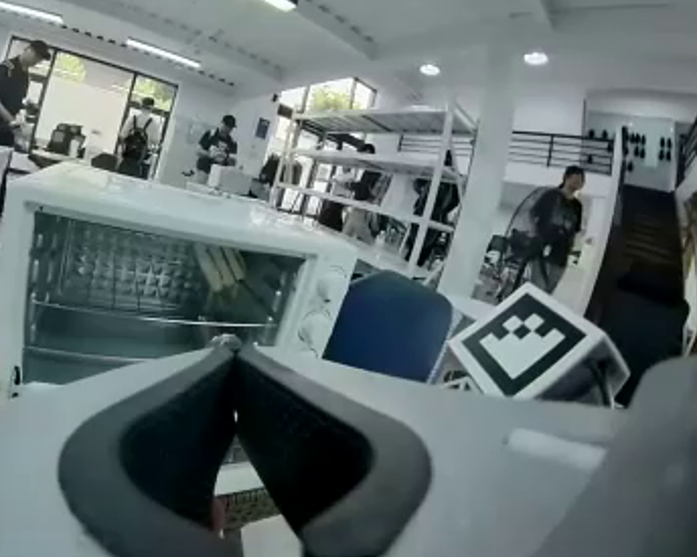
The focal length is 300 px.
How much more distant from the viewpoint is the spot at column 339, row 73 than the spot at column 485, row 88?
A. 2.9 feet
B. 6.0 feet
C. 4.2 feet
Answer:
C.
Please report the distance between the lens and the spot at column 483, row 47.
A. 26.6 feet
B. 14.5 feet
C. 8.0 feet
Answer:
C.
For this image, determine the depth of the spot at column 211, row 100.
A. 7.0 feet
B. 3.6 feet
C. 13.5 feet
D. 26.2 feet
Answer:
C.
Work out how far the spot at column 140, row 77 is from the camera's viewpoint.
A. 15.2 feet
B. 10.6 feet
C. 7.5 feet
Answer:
B.
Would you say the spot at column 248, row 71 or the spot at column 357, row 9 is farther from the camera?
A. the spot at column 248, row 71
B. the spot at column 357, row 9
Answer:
A.
